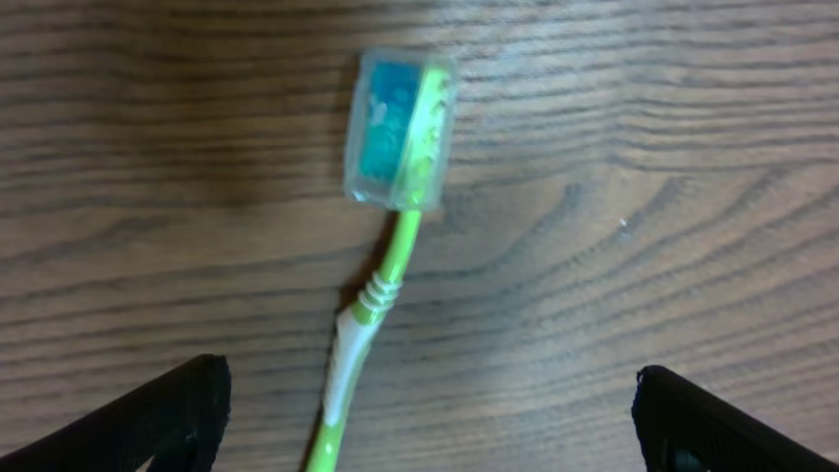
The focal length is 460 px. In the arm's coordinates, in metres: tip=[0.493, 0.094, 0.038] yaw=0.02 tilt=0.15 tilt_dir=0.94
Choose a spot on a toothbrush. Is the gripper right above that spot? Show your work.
Toothbrush: pixel (402, 112)
Where the gripper would land: (414, 283)
Error right in the picture: about -0.003 m
Error up in the picture: about 0.052 m
Picture right, in the arm's axes = (cos(yaw), sin(yaw)) = (cos(0.02), sin(0.02)) = (1.000, 0.020)
Picture up, in the arm's axes = (-sin(yaw), cos(yaw)) = (-0.020, 1.000)
Move = error right * picture right + error up * picture up = -0.003 * (1.000, 0.020) + 0.052 * (-0.020, 1.000) = (-0.004, 0.052) m
New position = tip + move = (0.493, 0.094) + (-0.004, 0.052) = (0.489, 0.146) m
Length of the move = sqrt((-0.004)^2 + 0.052^2) = 0.052 m
Lined up (within 0.02 m)? 0.052 >= 0.02, so no
